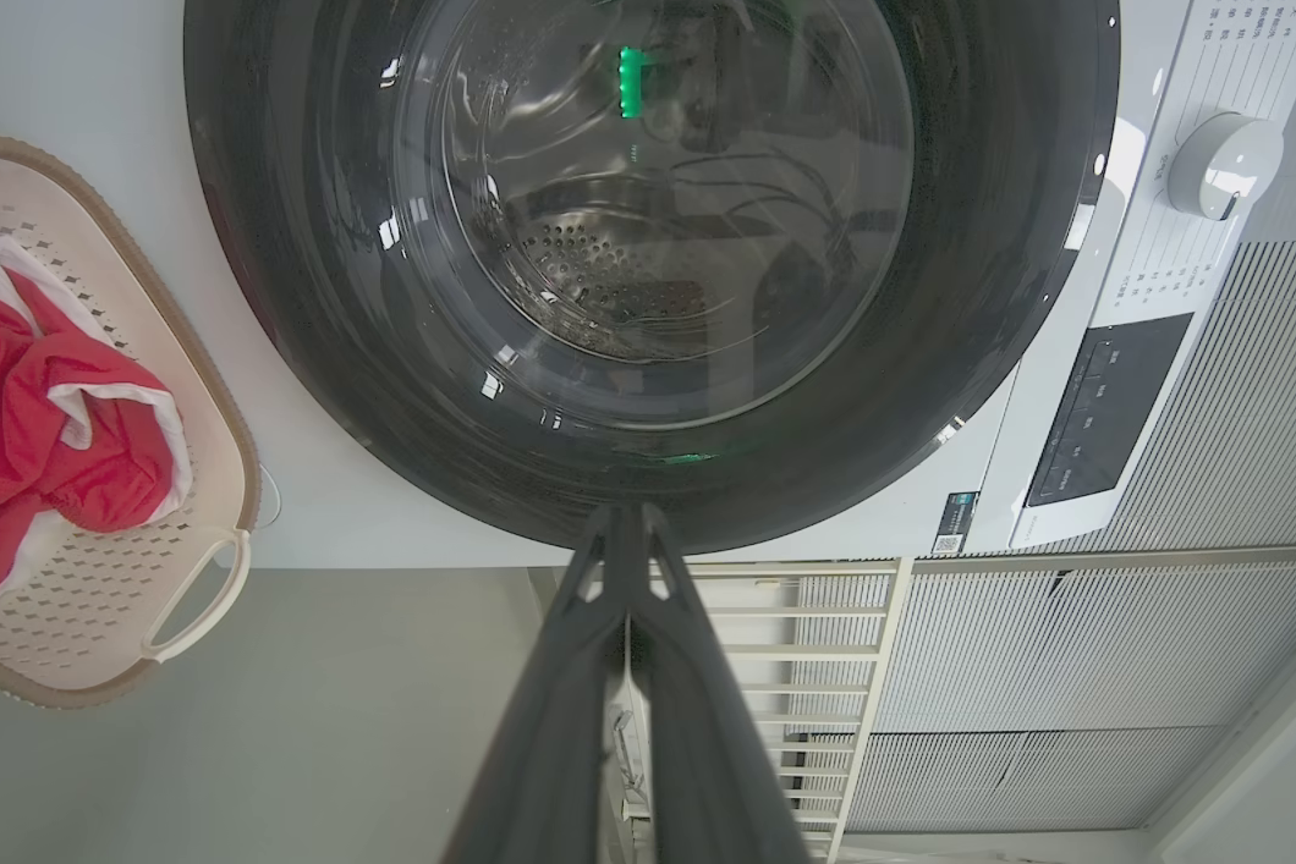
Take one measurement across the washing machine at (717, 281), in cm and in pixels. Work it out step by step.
True span ≈ 61.3 cm
Edges: (237, 281), (1219, 281)
Span in the image = 1219 - 237 = 982 px
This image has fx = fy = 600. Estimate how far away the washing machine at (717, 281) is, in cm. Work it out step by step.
Distance from the camera = focal length × true span / span in the image = 600 × 61.3 / 982 = 37.5 cm
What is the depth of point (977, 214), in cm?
31.2
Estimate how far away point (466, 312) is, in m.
0.406
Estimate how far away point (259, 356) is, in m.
0.416
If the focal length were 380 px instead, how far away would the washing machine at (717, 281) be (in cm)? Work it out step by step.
Distance from the camera = focal length × true span / span in the image = 380 × 61.3 / 982 = 23.7 cm
